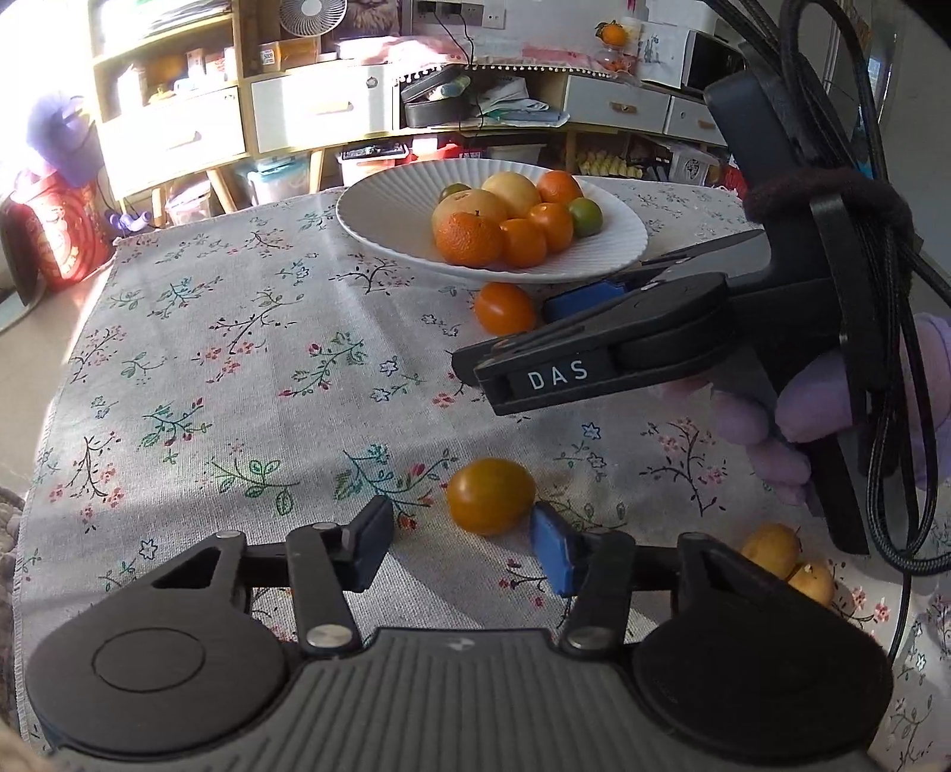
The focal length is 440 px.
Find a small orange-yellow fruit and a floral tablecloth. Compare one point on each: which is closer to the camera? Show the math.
Small orange-yellow fruit: at (491, 496), depth: about 15.0 cm
Floral tablecloth: at (238, 357), depth: about 21.5 cm
Comparison: 15.0 < 21.5
Closer to the camera: small orange-yellow fruit
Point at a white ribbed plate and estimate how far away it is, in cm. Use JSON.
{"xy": [387, 214], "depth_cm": 28.9}
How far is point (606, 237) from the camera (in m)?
0.28
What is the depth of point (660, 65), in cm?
115.2
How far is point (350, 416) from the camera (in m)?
0.19
